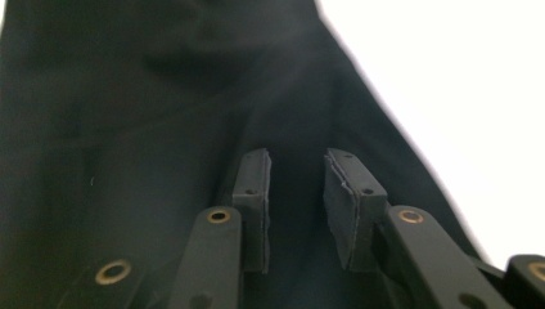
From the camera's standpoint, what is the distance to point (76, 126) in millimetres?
159

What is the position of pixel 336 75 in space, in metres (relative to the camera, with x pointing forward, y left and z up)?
(0.163, -0.037, 0.046)

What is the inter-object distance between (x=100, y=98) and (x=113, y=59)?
2.6cm

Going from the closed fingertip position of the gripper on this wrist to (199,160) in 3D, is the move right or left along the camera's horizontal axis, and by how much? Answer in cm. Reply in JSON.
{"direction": "left", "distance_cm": 4.8}

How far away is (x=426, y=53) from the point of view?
0.513 feet

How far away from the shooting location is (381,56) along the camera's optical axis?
16.0 cm

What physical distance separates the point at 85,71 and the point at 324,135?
5.82 inches

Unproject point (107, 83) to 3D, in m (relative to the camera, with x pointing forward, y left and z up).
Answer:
(0.167, 0.099, 0.043)

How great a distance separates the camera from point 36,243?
12.8cm

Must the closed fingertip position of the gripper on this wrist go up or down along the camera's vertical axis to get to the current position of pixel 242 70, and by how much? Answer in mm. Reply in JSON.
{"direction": "up", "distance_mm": 57}

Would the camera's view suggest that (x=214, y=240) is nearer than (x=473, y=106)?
Yes

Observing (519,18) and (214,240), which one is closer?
(214,240)

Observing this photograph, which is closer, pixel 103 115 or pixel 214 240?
pixel 214 240

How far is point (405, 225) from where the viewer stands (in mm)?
65

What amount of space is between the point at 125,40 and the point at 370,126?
15.7 centimetres

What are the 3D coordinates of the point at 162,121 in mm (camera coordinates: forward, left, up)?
(161, 63, 19)

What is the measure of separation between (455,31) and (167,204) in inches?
7.39

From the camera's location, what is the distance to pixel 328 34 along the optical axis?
6.71 inches

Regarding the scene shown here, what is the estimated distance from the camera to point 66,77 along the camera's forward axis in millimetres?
166

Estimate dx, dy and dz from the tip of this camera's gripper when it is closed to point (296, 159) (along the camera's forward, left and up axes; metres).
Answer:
(0.026, -0.003, 0.004)

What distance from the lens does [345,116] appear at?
0.525 feet

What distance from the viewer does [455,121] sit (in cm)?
14.4

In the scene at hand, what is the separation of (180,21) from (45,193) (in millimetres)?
122

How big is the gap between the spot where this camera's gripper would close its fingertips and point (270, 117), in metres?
0.047
